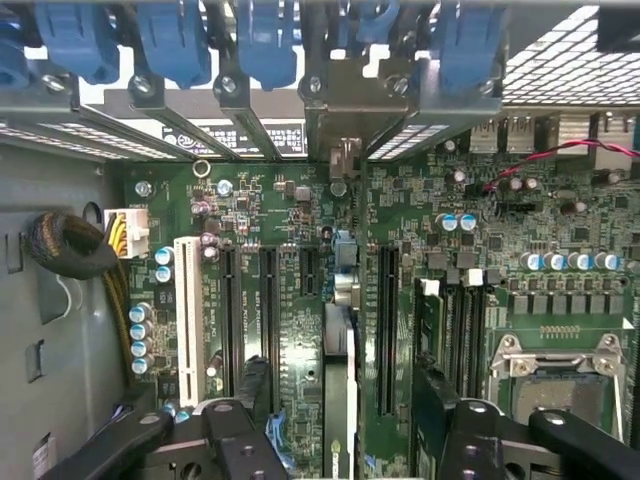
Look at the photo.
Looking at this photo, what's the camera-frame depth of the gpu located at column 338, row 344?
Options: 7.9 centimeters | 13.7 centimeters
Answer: 13.7 centimeters
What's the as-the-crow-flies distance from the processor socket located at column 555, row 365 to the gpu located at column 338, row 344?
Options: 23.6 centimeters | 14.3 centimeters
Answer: 14.3 centimeters
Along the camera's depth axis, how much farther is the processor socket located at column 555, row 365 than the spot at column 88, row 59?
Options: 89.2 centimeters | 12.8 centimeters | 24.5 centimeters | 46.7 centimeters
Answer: 12.8 centimeters
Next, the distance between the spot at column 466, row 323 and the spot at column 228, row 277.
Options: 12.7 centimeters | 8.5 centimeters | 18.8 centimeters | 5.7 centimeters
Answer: 12.7 centimeters
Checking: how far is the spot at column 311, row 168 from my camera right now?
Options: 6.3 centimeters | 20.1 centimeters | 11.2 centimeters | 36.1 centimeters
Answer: 20.1 centimeters
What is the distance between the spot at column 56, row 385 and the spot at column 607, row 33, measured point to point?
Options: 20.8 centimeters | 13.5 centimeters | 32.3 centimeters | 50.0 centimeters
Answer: 20.8 centimeters
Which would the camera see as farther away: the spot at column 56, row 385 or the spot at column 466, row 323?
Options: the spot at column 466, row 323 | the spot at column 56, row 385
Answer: the spot at column 466, row 323
